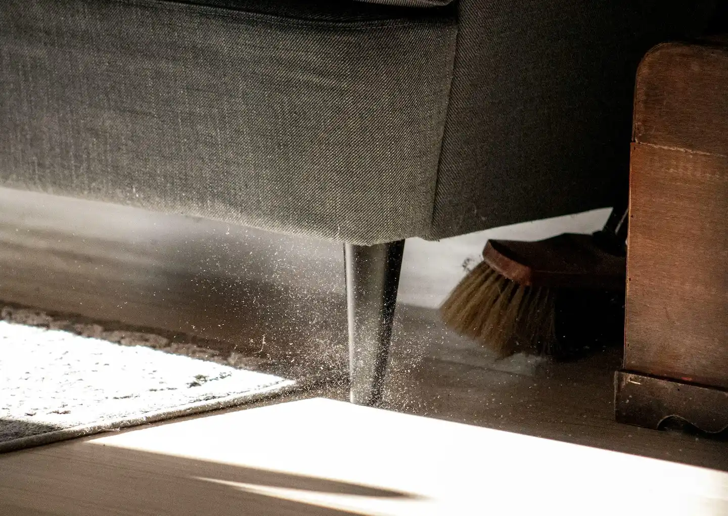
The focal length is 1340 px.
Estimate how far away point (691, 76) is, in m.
1.221
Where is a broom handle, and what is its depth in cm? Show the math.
Pixel: (615, 229)
Edge pixels: (608, 251), (625, 196)
Size in the image = √((625 − 608)² + (251 − 196)²) = 58 px
Physical size ≈ 6.7 cm
Distance from the camera = focal length × physical size ÷ size in the image = 1340 × 6.7 ÷ 58 = 154.8 cm
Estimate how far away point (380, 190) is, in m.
1.258
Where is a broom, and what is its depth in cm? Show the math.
Pixel: (543, 291)
Edge pixels: (447, 324), (625, 262)
Size in the image = √((625 − 447)² + (324 − 262)²) = 188 px
Physical size ≈ 20.9 cm
Distance from the camera = focal length × physical size ÷ size in the image = 1340 × 20.9 ÷ 188 = 149.0 cm
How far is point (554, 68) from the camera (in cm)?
136.0
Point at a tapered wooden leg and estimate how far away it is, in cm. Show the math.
Pixel: (370, 314)
Edge pixels: (365, 403), (375, 246)
Size in the image = √((375 − 365)² + (403 − 246)²) = 157 px
Physical size ≈ 15.4 cm
Distance from the camera = focal length × physical size ÷ size in the image = 1340 × 15.4 ÷ 157 = 131.4 cm
